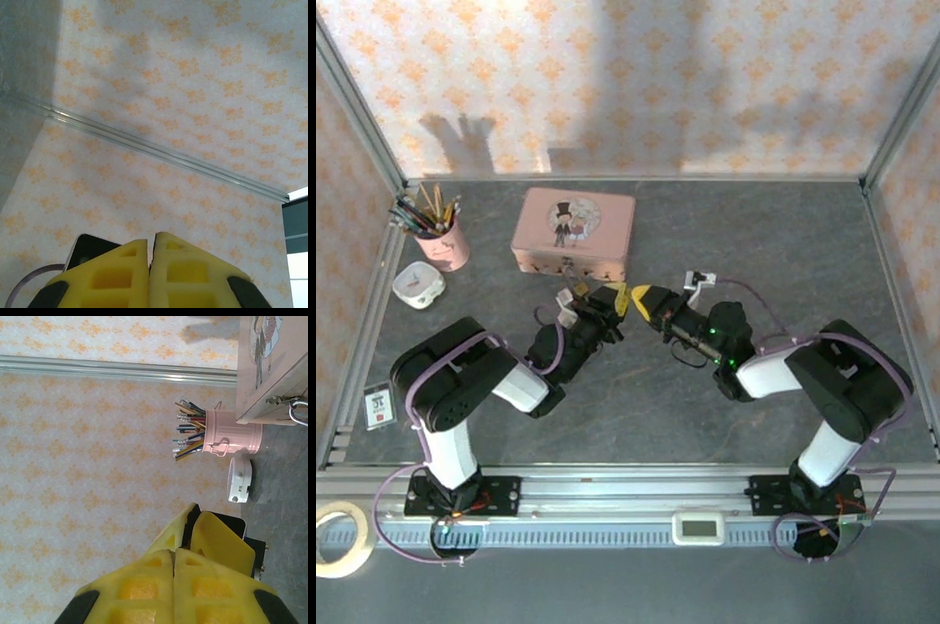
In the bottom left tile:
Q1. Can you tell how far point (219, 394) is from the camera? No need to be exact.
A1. 76 centimeters

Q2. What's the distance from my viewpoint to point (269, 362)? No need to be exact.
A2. 24 centimeters

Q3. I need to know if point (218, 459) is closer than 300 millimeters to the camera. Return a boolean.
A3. false

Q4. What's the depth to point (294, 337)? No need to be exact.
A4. 19 centimeters

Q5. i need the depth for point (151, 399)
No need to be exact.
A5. 78 centimeters

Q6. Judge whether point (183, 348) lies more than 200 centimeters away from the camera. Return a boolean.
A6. false

